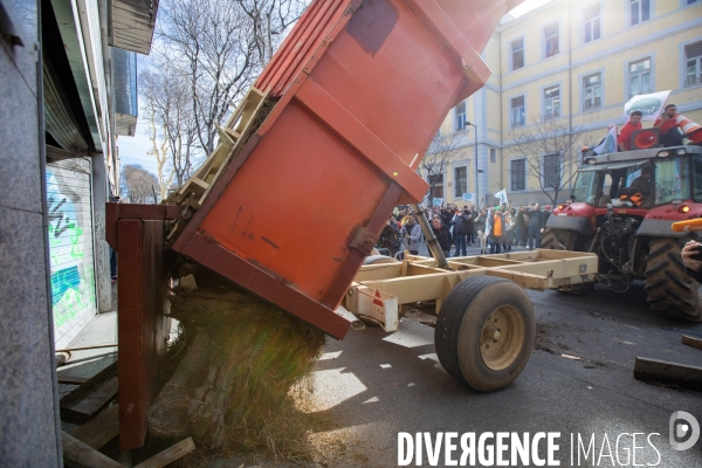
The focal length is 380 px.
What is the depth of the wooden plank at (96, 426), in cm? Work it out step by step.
Endpoints: (70, 434), (118, 404)
Actual span ≈ 34.2 cm
Span in the image = √((118 − 70)² + (434 − 404)²) = 57 px
Distance = focal length × actual span ÷ span in the image = 380 × 34.2 ÷ 57 = 228.0 cm
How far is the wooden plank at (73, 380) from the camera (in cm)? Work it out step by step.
Endpoints: (57, 376), (88, 379)
Actual span ≈ 26.0 cm
Span in the image = √((88 − 57)² + (379 − 376)²) = 31 px
Distance = focal length × actual span ÷ span in the image = 380 × 26.0 ÷ 31 = 318.7 cm
